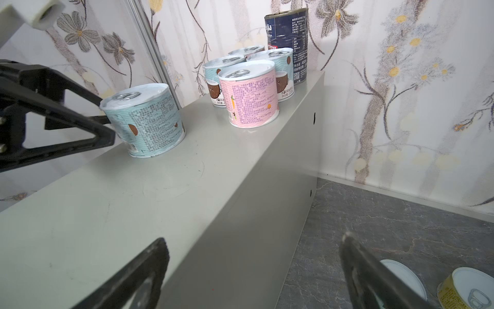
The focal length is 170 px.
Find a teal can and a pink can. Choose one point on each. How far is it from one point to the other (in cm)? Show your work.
Teal can: pixel (141, 111), depth ≈ 18.7 cm
Pink can: pixel (247, 80), depth ≈ 19.9 cm
Difference across the image ≈ 11.9 cm
Depth difference = 19.9 − 18.7 = 1.2 cm
Straight-line distance = √(difference across the image² + depth difference²) = √(11.9² + 1.2²) = 12.0 cm
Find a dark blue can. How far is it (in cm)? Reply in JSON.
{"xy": [287, 31], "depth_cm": 28.4}
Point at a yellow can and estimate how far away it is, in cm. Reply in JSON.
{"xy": [460, 284], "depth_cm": 29.7}
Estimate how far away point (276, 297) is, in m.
0.345
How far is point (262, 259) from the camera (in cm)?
23.5
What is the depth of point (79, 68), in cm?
56.5
